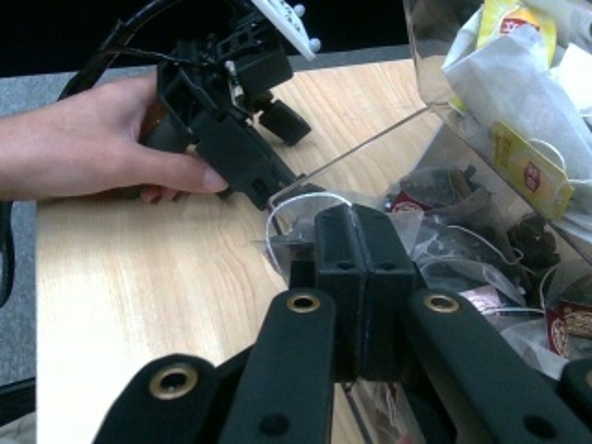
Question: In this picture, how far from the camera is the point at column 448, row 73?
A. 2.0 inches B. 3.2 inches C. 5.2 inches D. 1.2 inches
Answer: C.

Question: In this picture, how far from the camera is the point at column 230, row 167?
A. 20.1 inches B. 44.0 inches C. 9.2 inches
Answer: C.

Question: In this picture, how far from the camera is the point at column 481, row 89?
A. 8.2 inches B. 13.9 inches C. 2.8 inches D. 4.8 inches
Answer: D.

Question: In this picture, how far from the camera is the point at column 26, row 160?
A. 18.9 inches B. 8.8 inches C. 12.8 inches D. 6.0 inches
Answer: B.

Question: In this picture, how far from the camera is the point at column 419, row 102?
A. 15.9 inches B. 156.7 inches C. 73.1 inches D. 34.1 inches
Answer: A.

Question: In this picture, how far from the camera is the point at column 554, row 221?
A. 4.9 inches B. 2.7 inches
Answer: A.

